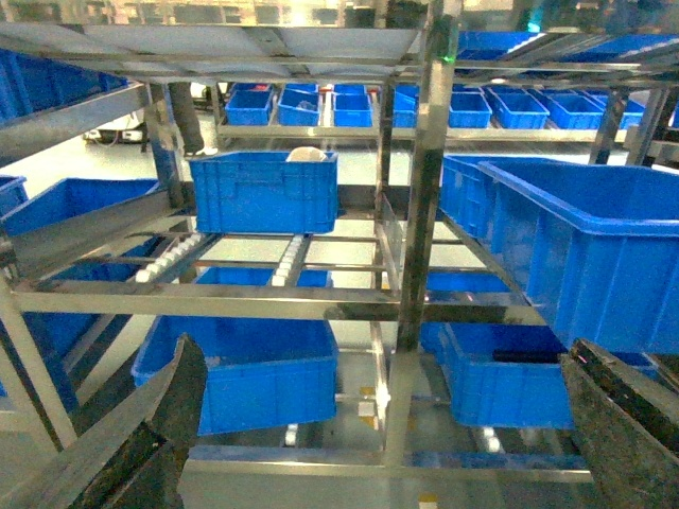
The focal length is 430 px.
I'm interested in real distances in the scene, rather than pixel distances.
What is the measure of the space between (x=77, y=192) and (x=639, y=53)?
1.55 meters

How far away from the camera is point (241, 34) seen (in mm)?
572

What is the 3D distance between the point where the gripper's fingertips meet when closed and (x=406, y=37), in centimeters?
57.5

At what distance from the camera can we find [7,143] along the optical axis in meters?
0.73

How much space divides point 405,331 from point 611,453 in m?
0.63

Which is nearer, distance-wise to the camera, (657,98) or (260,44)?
(260,44)

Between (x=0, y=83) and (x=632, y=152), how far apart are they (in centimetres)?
152.2

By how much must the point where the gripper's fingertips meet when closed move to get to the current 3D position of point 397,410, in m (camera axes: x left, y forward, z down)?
(-0.081, 0.695, 0.253)

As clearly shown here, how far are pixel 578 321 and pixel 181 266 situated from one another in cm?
69.5

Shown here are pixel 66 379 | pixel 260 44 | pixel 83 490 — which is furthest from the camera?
pixel 66 379

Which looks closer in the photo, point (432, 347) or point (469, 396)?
point (469, 396)

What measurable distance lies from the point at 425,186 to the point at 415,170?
27 mm

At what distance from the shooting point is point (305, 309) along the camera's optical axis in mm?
680

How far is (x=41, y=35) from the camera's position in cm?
59.9

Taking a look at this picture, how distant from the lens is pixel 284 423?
0.96 meters

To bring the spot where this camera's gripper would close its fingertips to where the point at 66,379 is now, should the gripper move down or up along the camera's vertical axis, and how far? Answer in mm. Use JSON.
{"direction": "down", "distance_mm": 195}

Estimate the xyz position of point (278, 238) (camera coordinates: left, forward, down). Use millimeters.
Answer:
(162, 981, -58)

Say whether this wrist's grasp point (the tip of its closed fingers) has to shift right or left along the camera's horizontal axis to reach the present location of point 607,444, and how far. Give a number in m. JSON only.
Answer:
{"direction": "right", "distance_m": 0.041}

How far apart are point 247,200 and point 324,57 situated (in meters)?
0.35

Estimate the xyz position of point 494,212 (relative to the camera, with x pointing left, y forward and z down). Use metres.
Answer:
(-0.272, 0.800, -0.096)

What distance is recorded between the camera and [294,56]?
71.8 centimetres

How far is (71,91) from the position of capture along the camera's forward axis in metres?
0.92

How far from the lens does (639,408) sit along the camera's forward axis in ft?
0.26

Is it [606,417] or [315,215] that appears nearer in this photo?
[606,417]

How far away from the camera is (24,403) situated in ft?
2.53

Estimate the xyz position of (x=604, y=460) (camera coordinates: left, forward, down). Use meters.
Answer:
(-0.050, 0.084, 0.039)

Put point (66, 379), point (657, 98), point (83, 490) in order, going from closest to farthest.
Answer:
point (83, 490)
point (66, 379)
point (657, 98)
